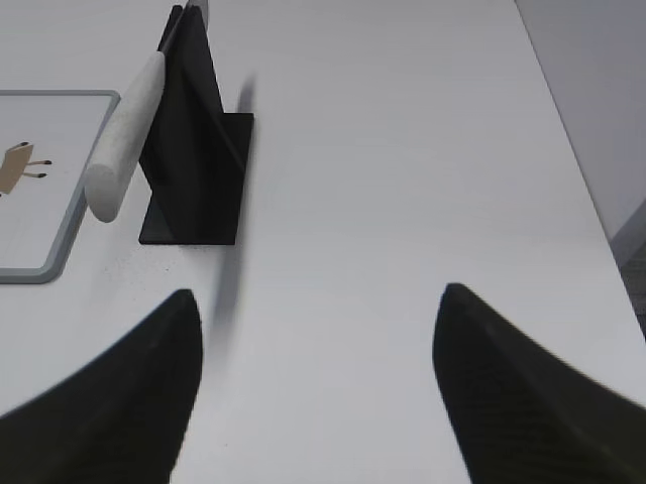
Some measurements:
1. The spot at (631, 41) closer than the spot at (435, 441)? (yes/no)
no
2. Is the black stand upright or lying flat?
The black stand is upright.
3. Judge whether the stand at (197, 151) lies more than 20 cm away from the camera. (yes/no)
yes
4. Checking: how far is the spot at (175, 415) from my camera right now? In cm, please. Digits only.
9.5
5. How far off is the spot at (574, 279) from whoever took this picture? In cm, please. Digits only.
38.3
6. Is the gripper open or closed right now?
It is open.
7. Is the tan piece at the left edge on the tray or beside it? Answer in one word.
On
